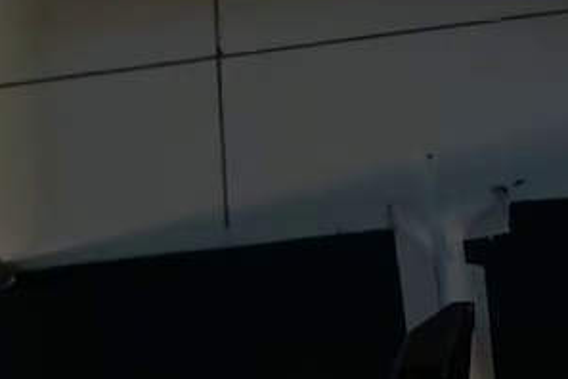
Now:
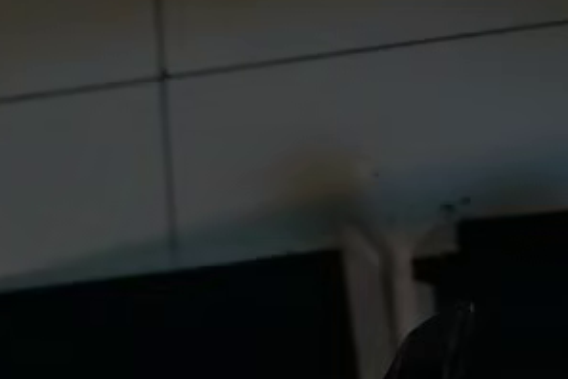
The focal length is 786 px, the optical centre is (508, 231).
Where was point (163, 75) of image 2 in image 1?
[219, 54]
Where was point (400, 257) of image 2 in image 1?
[451, 239]
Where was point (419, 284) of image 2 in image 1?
[470, 266]
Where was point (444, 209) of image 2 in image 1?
[497, 191]
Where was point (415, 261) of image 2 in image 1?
[467, 243]
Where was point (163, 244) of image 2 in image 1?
[216, 221]
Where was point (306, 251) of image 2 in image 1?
[358, 231]
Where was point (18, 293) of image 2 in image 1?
[74, 267]
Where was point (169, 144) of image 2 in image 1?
[223, 123]
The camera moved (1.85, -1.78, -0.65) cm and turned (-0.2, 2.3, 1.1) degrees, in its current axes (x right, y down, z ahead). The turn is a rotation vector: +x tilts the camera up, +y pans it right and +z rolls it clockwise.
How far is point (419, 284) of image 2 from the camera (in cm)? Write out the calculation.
In image 1: (470, 266)
Lens distortion: small
Corrected for the turn = (470, 266) rotated by (0.2, -2.3, -1.1) degrees = (439, 264)
Shift in x = 439 - 419 = 20 px
Pixels from centre = 439 - 508 = -69 px
Depth = (focal length × move right - pixels from centre × move ahead) / shift = (786 × 1.85 - (-69) × (-0.65)) / 20 = (1454.1 - 44.85) / 20 = 1409.25 / 20 = 70.5 cm
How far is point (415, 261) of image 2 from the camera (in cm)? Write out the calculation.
In image 1: (467, 243)
Lens distortion: small
Corrected for the turn = (467, 243) rotated by (0.2, -2.3, -1.1) degrees = (435, 241)
Shift in x = 435 - 415 = 20 px
Pixels from centre = 435 - 508 = -73 px
Depth = (focal length × move right - pixels from centre × move ahead) / shift = (786 × 1.85 - (-73) × (-0.65)) / 20 = (1454.1 - 47.45) / 20 = 1406.65 / 20 = 70.3 cm
